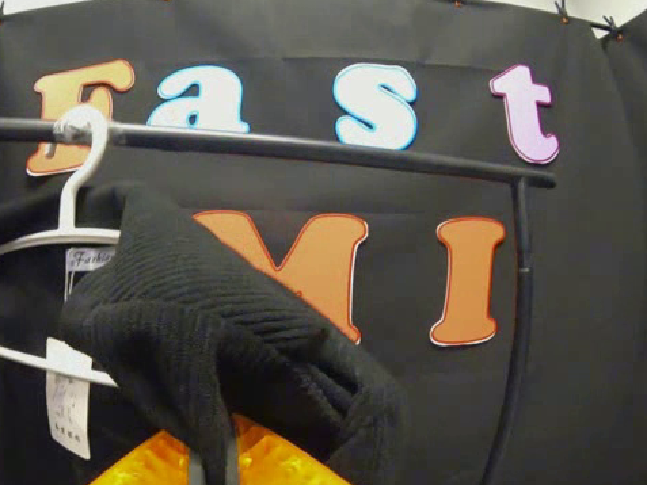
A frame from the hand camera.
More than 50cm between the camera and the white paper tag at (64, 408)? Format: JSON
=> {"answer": false}
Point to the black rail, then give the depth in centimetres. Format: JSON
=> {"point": [281, 142], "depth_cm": 32.1}
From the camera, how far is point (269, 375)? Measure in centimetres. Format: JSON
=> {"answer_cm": 13.3}
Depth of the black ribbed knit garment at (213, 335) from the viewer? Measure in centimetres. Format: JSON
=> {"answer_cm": 12.6}
